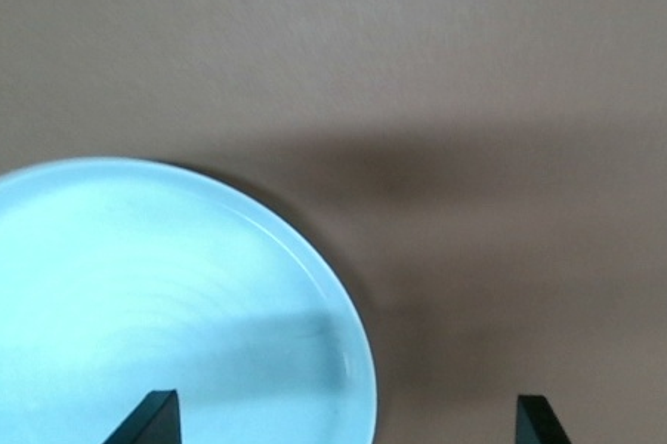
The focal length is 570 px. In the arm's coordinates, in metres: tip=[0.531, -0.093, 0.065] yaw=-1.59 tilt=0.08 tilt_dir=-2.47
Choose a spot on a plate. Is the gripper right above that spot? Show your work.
Plate: pixel (83, 286)
Going straight down, the gripper lands at: (354, 330)
Error right in the image ≈ -0.103 m
Error up in the image ≈ 0.018 m
Image right, in the arm's axes = (cos(yaw), sin(yaw)) = (cos(-1.59), sin(-1.59)) = (-0.019, -1.000)
Image up, in the arm's axes = (-sin(yaw), cos(yaw)) = (1.000, -0.019)
Move = error right × image right + error up × image up = -0.103 × (-0.019, -1.000) + 0.018 × (1.000, -0.019) = (0.020, 0.103) m
Goal = tip + move = (0.531, -0.093) + (0.020, 0.103) = (0.551, 0.010) m
Distance to move = √(0.020² + 0.103²) = 0.105 m
Lined up (within 0.02 m)? 0.105 ≥ 0.02, so no
